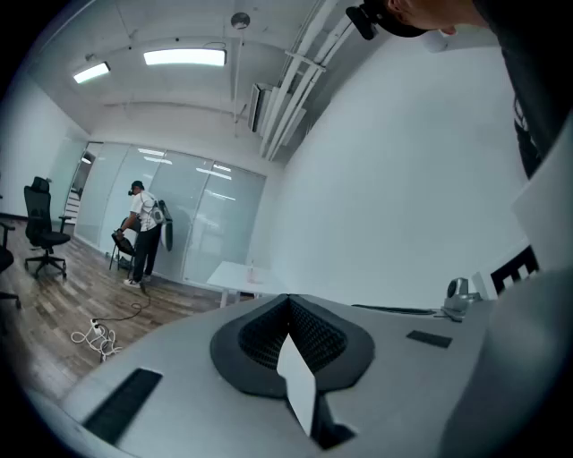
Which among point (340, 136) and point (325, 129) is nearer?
point (340, 136)

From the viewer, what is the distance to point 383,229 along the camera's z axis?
0.450 m

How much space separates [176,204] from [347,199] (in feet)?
8.991

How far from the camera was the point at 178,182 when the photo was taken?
207.3 cm

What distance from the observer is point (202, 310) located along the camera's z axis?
1442 mm

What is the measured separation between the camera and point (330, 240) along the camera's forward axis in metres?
0.746

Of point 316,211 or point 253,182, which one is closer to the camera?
point 316,211

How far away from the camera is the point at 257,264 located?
2.453 metres

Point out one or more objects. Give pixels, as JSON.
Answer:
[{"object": "cup", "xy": [252, 267]}]

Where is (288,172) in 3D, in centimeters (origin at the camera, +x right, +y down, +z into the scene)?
(1.7, -100.2, 230.0)

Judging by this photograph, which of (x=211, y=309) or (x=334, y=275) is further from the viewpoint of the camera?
(x=211, y=309)

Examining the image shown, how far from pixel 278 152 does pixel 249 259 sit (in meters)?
2.391

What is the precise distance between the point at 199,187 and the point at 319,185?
2.278 metres

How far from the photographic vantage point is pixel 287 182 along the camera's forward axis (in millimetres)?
2131

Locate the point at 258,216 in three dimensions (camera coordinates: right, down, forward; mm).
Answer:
(-563, -235, 2540)

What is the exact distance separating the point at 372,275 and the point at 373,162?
0.521 m

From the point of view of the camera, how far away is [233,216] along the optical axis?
2.408 m

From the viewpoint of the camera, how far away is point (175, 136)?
2021mm
